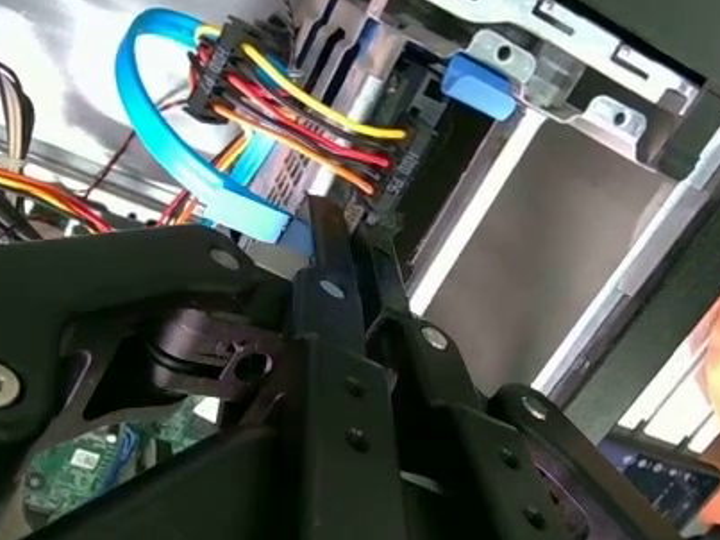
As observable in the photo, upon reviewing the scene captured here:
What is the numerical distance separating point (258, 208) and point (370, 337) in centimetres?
4.0

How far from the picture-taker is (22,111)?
0.24 meters

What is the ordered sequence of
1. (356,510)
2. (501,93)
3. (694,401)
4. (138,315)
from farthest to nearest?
(694,401)
(501,93)
(138,315)
(356,510)

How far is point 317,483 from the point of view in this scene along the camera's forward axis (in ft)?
0.24

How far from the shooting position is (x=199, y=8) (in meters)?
0.29

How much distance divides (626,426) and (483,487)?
412mm

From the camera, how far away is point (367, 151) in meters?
0.17

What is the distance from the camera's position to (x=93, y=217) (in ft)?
0.79

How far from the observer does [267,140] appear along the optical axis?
242 millimetres

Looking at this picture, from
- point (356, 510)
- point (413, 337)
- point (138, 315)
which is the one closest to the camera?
point (356, 510)

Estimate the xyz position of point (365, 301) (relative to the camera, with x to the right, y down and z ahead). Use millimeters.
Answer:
(1, 6, 138)

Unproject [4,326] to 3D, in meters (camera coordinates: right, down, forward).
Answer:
(-0.039, 0.006, 0.074)

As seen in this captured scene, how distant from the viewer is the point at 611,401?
20.2 cm

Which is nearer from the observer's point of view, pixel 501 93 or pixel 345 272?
pixel 345 272

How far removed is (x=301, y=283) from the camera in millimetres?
121

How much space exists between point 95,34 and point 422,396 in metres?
0.25

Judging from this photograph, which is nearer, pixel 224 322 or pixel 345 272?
pixel 224 322

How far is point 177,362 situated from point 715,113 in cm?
13.9

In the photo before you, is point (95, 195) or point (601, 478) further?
point (95, 195)

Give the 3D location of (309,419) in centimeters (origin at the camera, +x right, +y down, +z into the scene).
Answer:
(-0.6, 1.7, 8.2)

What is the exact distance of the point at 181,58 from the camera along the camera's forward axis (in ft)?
0.98

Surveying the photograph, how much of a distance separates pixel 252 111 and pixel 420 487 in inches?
3.97

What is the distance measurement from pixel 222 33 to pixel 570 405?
0.437 ft
